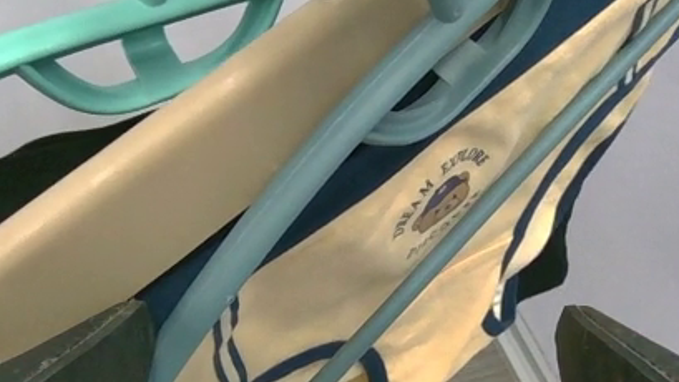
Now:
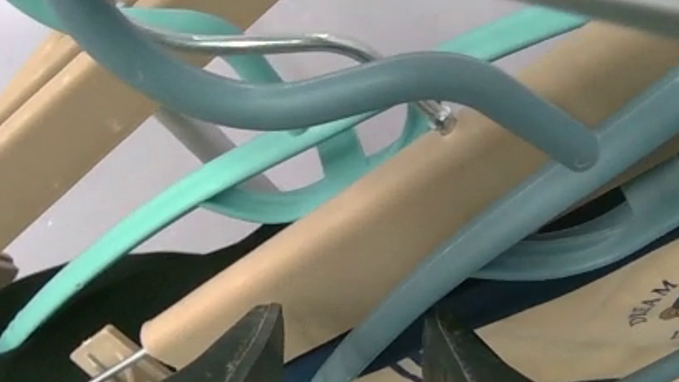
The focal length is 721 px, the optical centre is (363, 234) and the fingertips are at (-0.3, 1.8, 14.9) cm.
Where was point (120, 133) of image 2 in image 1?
out of view
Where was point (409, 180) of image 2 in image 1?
[293, 47]
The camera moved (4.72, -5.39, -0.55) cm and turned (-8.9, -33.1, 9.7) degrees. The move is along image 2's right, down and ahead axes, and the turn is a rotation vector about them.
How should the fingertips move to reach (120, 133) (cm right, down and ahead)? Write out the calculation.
In image 1: out of view, so can't triangulate
Depth ≈ 23.0 cm
Right of the camera = (x − centre x) × depth / focal length = (120 − 363) × 23.0 / 721 = -7.8 cm
Down from the camera = (y − centre y) × depth / focal length = (133 − 234) × 23.0 / 721 = -3.2 cm
Offset = (right, down, depth) − fingertips = (-7.8, -3.2, 23.0) − (-0.3, 1.8, 14.9) = (-7.5, -5.0, 8.1) cm
Is that point where the fingertips would close? no
